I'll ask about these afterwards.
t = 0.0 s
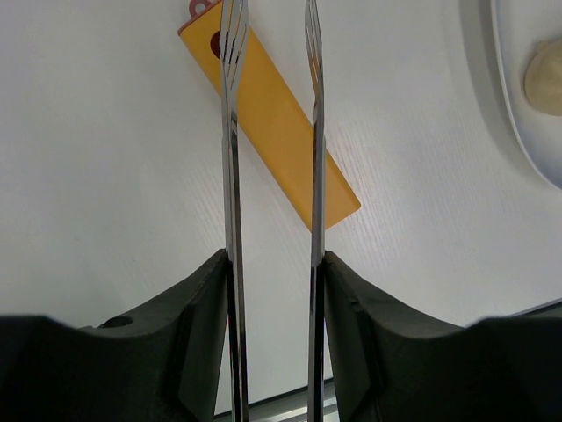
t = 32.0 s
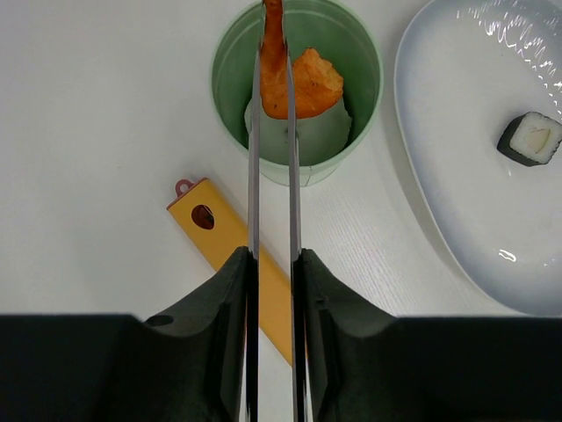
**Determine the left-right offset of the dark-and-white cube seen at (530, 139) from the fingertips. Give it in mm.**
right: 232 mm

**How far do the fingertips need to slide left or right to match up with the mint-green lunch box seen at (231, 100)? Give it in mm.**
left: 34 mm

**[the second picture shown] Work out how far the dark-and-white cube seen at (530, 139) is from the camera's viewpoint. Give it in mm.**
315 mm

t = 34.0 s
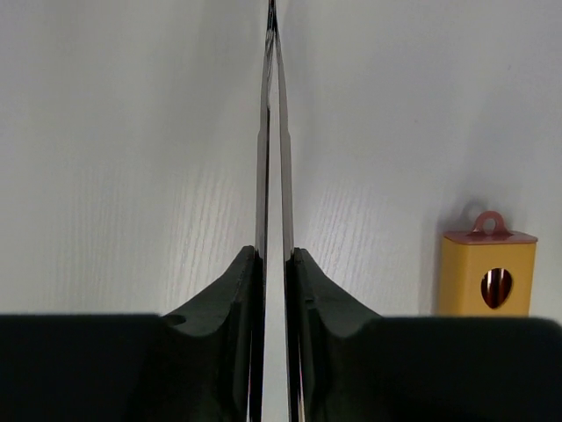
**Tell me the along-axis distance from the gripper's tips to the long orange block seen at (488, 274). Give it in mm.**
26 mm

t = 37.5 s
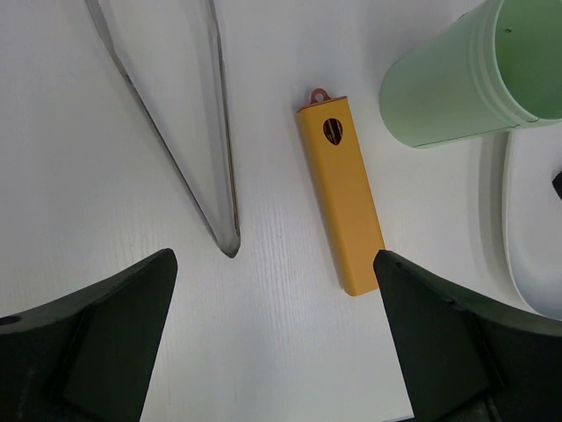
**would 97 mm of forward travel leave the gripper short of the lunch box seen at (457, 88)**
yes

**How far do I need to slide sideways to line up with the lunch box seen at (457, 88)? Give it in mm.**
right: 137 mm

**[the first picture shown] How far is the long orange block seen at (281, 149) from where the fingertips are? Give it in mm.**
153 mm

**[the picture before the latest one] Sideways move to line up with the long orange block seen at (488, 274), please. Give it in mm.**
right: 130 mm

